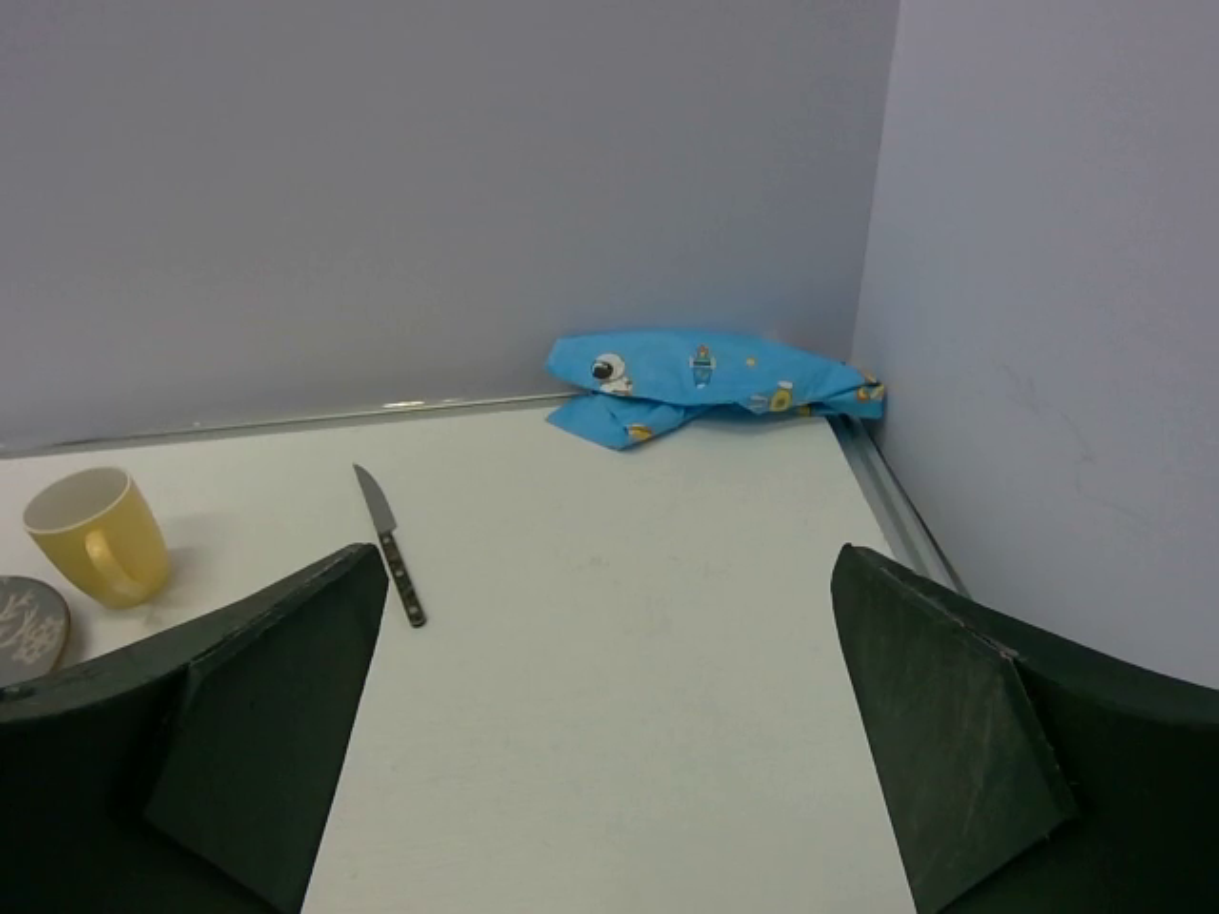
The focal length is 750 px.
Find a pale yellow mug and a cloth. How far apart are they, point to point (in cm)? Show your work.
Pale yellow mug: at (90, 522), depth: about 55.9 cm
Cloth: at (654, 379), depth: about 77.4 cm
Gap across the image: about 45.7 cm
Depth gap = 77.4 - 55.9 = 21.5 cm
Straight-line distance = sqrt(gap across the image^2 + depth gap^2) = sqrt(45.7^2 + 21.5^2) = 50.5 cm
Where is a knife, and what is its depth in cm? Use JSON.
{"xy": [383, 518], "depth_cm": 68.7}
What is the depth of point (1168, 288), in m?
0.384
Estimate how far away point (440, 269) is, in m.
0.753
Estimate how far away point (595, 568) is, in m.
0.619
